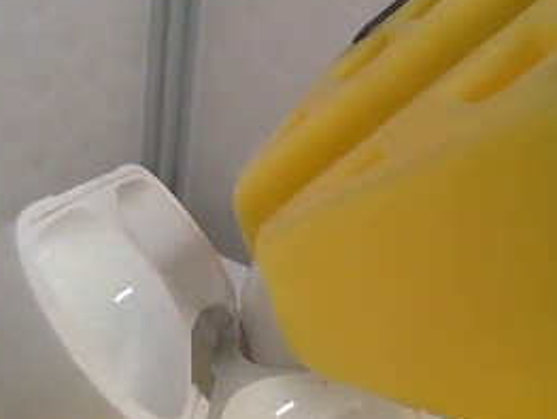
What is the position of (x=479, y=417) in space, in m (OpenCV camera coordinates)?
(0.016, 0.017, 0.067)

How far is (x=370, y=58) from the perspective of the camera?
0.376 ft

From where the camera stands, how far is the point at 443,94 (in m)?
0.074

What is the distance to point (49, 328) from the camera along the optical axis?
0.061 meters

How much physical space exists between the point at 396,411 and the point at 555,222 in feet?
0.080

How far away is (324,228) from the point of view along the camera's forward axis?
70 mm

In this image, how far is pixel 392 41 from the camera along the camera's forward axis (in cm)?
11.0

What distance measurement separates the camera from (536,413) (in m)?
0.064

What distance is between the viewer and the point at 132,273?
7.9 cm

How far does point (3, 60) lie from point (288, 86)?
10.38 inches

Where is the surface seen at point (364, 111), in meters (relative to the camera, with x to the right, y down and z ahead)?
(0.011, -0.012, 0.104)

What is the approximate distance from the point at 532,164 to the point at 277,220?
2.6cm

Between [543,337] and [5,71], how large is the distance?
0.674 metres

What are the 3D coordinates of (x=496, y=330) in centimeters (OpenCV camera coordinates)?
(1.7, 0.9, 6.3)

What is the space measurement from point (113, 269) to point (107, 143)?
77.1 centimetres

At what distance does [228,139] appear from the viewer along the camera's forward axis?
86.3cm

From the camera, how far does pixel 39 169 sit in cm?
75.5
